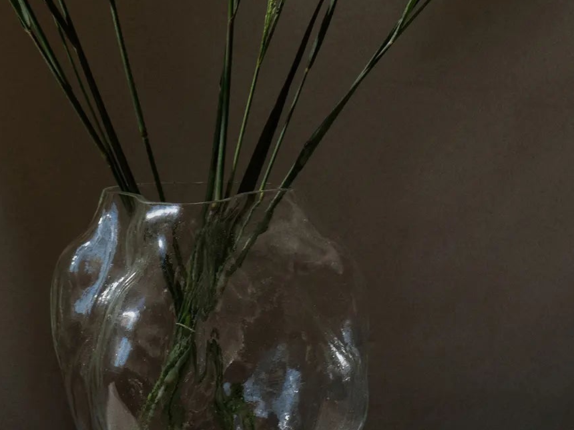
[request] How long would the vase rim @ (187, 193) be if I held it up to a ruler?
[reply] Maybe 115 millimeters.
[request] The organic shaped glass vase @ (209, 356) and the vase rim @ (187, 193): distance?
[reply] Roughly 135 millimeters.
